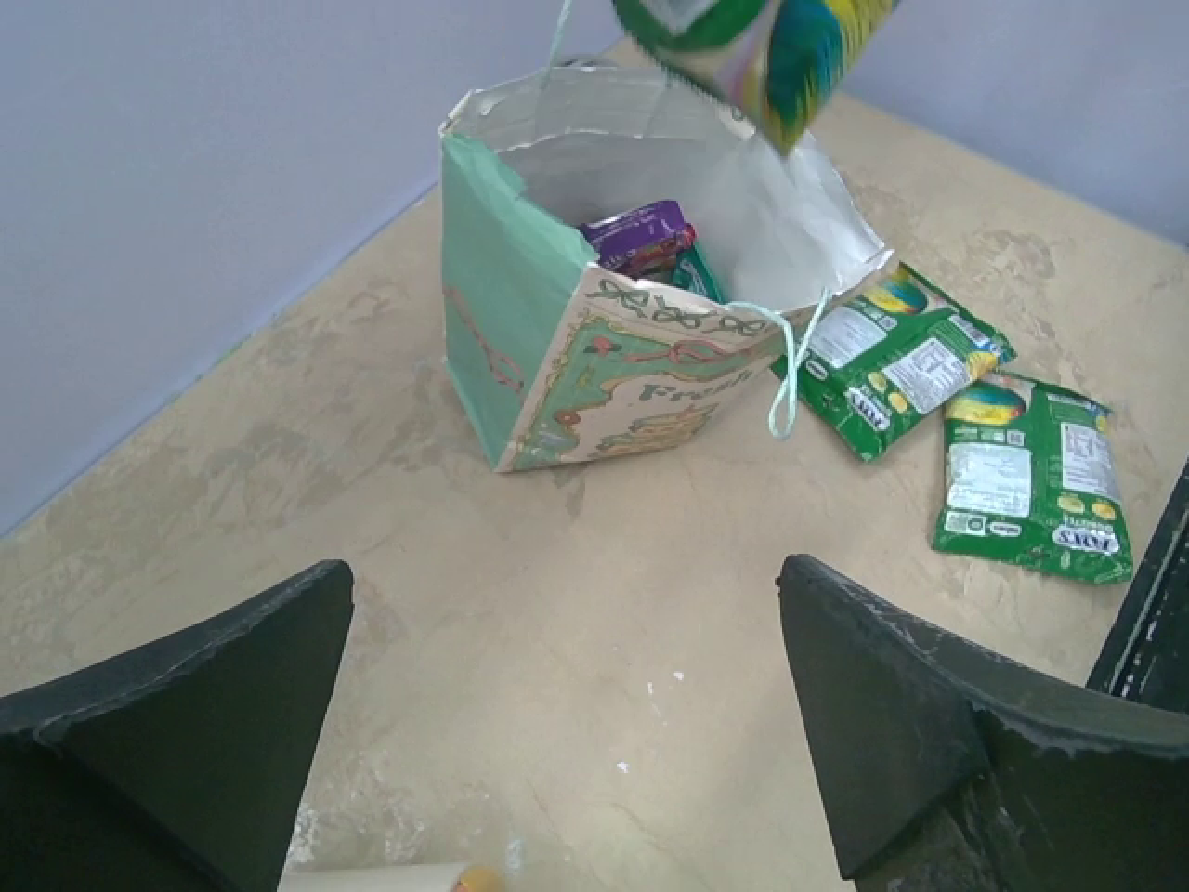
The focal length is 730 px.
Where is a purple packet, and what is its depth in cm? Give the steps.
Location: (634, 242)
Edges: (630, 212), (648, 269)
Apparent span = sqrt((648 - 630)^2 + (269 - 212)^2) = 60 px
Real span: about 3.9 cm
Distance = focal length * real span / apparent span = 730 * 3.9 / 60 = 47.5 cm
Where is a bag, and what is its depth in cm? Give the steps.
Location: (580, 363)
Edges: (442, 283), (863, 221)
Apparent span = sqrt((863 - 442)^2 + (283 - 221)^2) = 426 px
Real span: about 26.6 cm
Distance = focal length * real span / apparent span = 730 * 26.6 / 426 = 45.6 cm
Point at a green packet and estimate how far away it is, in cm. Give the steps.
Location: (1033, 502)
Edges: (948, 468), (1118, 485)
Apparent span = sqrt((1118 - 948)^2 + (485 - 468)^2) = 171 px
Real span: about 12.4 cm
Distance = focal length * real span / apparent span = 730 * 12.4 / 171 = 52.9 cm
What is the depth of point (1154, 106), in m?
0.661
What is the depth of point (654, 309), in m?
0.373
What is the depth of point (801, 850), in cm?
45.7
